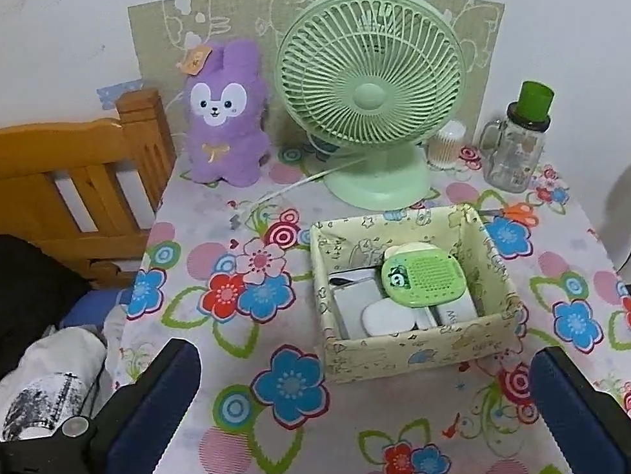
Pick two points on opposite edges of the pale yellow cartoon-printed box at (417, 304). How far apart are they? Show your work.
Physical size ~ 17.7 cm
Edges: (404, 210), (426, 368)
Size in pixels = sqrt((426 - 404)**2 + (368 - 210)**2) = 160 px
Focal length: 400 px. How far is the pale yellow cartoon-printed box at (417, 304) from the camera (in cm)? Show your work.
Distance from the camera = focal length * physical size / size in pixels = 400 * 17.7 / 160 = 44.2 cm
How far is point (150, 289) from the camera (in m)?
0.468
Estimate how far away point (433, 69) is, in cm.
38.8
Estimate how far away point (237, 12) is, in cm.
51.0
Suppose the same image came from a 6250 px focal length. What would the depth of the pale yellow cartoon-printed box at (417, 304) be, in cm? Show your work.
Distance from the camera = focal length * physical size / size in pixels = 6250 * 17.7 / 160 = 691.4 cm
